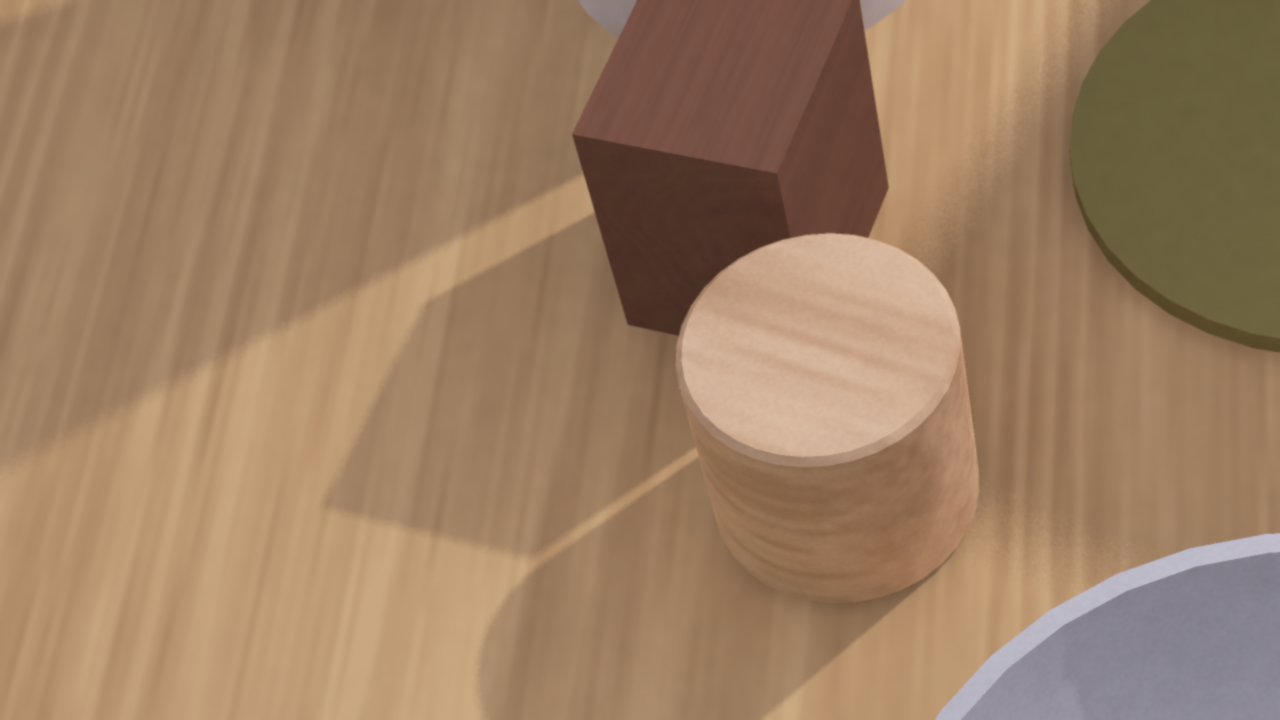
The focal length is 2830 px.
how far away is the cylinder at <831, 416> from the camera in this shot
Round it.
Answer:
approx. 0.41 meters
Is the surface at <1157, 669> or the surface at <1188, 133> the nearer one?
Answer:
the surface at <1157, 669>
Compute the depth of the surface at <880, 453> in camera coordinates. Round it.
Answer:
approx. 0.41 meters
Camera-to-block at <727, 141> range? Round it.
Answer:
approx. 0.43 meters
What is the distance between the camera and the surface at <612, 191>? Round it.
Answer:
approx. 0.45 meters
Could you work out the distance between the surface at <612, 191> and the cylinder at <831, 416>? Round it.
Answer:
approx. 0.06 meters
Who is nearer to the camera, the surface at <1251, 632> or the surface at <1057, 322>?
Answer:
the surface at <1251, 632>
